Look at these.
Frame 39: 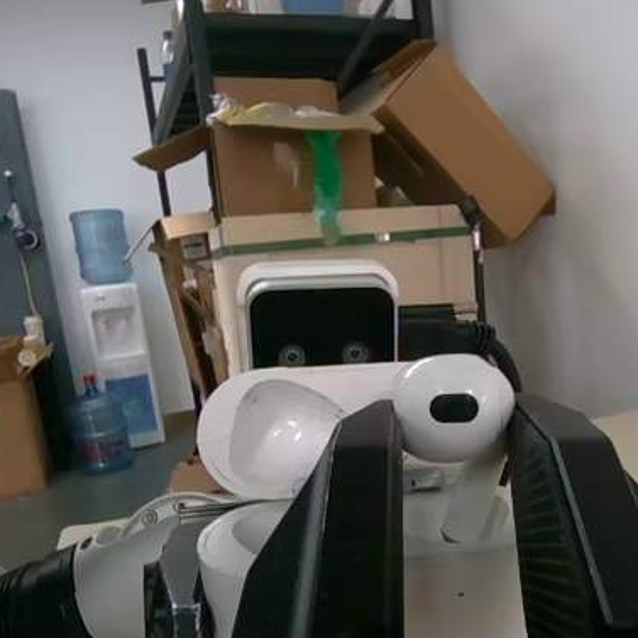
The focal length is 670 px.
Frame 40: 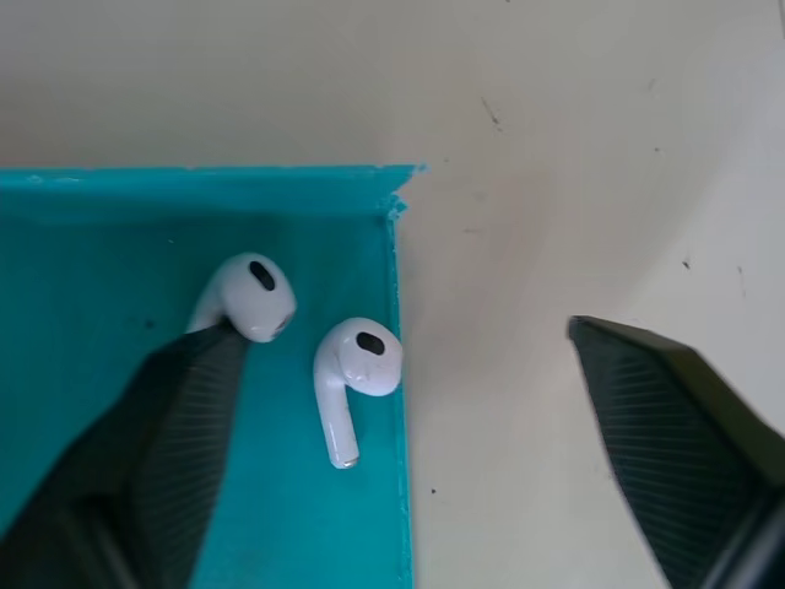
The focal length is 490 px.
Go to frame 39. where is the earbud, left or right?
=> right
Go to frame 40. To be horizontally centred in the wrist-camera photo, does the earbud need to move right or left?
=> right
